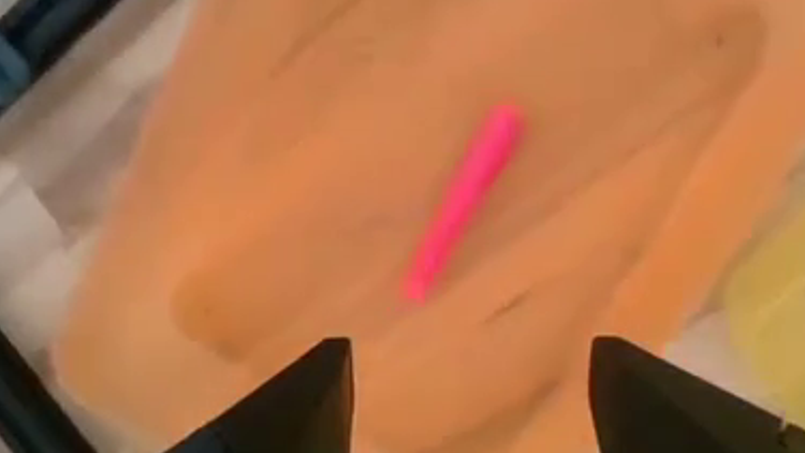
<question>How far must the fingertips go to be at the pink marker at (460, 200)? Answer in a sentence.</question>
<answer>The separation between the fingertips and the pink marker at (460, 200) measures 17.3cm.</answer>
